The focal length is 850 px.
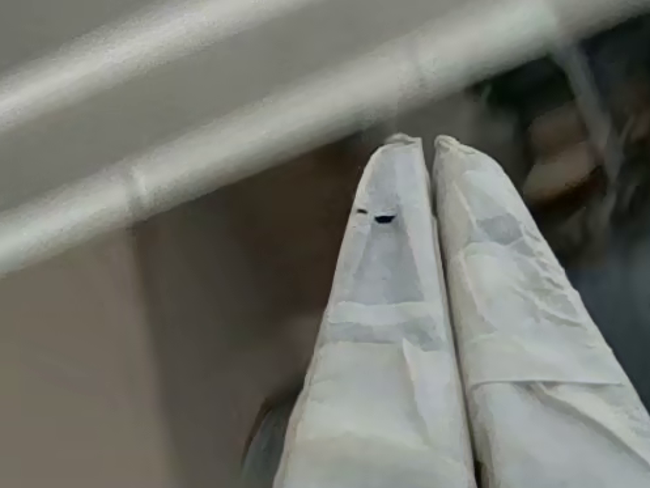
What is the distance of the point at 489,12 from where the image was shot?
1.012ft

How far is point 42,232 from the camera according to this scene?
321 millimetres

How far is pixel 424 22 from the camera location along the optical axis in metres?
0.313

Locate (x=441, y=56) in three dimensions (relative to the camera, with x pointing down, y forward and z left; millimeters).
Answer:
(-69, 312, -43)

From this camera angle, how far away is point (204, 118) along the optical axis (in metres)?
0.321

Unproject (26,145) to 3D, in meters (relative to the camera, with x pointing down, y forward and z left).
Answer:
(-0.038, 0.335, 0.116)

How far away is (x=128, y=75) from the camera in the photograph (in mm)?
340

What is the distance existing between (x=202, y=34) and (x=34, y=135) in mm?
76

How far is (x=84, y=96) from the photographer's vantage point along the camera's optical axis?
1.116ft

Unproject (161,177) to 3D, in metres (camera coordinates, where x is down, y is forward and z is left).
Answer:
(-0.025, 0.321, 0.061)

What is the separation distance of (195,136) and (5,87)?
85 mm

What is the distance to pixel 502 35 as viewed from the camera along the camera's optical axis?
31.0cm

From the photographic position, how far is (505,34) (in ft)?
1.017

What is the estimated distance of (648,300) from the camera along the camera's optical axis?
46.2 centimetres
